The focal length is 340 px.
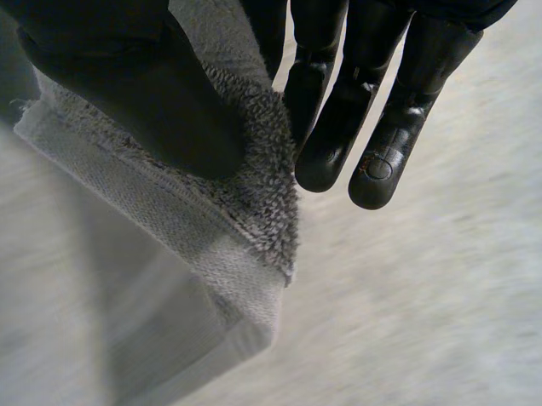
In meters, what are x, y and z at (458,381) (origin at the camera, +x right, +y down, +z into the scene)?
(0.341, 0.325, 0.609)

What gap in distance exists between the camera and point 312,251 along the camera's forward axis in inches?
23.74

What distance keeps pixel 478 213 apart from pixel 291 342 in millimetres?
442

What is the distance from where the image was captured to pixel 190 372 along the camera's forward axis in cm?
54.1

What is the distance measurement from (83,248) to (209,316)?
0.233 meters

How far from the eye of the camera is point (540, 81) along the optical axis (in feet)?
2.389

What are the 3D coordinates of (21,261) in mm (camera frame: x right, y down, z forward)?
(-395, 93, 524)

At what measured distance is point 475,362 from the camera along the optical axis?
2.030ft

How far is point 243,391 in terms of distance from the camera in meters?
0.549

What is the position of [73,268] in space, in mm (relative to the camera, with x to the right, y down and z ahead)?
(-318, 106, 536)

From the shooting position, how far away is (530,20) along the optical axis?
2.442 feet

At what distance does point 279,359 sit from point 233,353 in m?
0.080

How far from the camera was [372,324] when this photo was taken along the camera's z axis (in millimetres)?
600

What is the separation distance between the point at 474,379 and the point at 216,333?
0.477 meters

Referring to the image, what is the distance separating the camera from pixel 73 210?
21.60 inches

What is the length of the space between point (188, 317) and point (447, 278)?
0.479 metres

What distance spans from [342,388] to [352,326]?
104mm

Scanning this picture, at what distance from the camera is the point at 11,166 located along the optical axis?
0.543 metres
